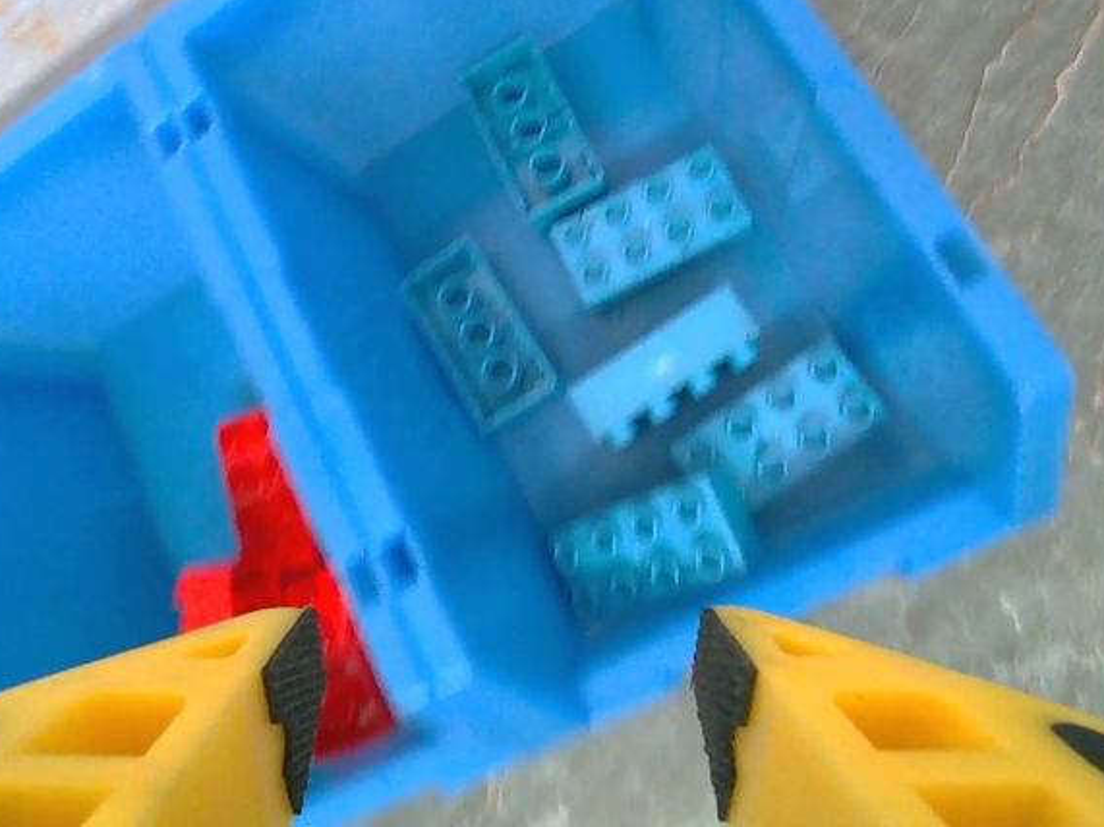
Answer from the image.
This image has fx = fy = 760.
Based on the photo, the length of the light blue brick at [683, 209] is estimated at 2.5in.
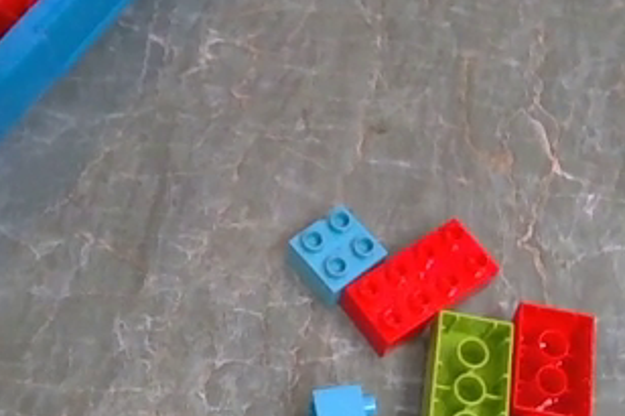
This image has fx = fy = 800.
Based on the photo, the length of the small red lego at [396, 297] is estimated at 2.6in.
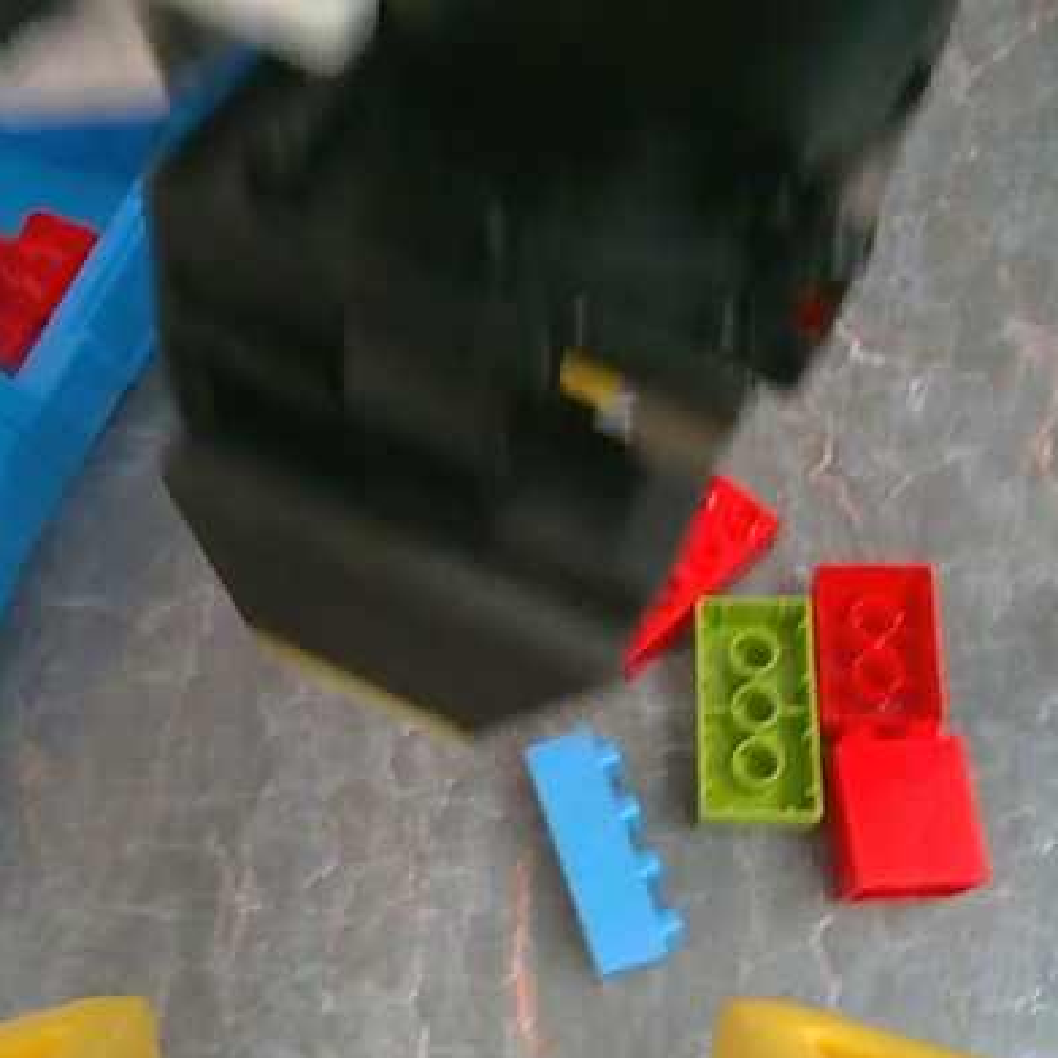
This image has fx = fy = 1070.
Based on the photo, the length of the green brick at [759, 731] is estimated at 2.5in.
